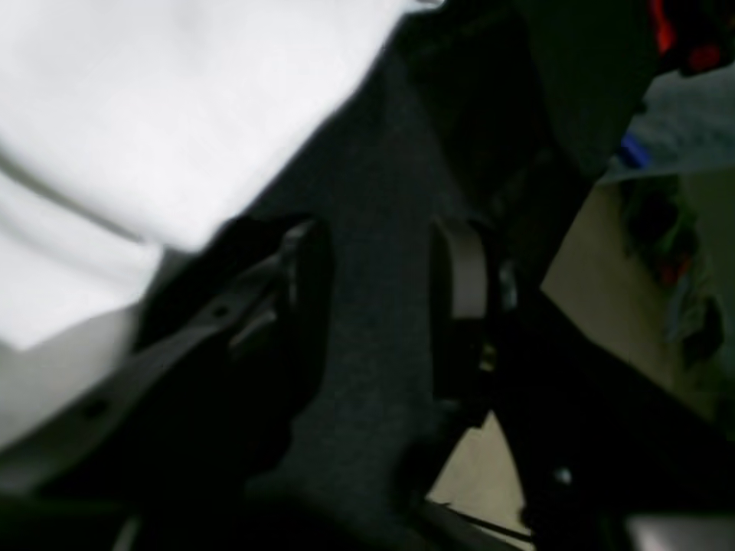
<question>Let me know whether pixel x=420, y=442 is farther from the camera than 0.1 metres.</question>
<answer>yes</answer>
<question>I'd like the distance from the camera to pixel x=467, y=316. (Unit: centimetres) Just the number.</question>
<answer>8.6</answer>
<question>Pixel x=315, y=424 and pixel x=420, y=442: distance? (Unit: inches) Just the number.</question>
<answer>2.3</answer>
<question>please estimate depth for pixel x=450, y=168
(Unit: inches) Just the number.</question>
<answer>8.0</answer>
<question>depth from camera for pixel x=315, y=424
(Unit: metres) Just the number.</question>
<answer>0.165</answer>
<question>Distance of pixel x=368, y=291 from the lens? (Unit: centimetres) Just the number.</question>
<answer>17.7</answer>
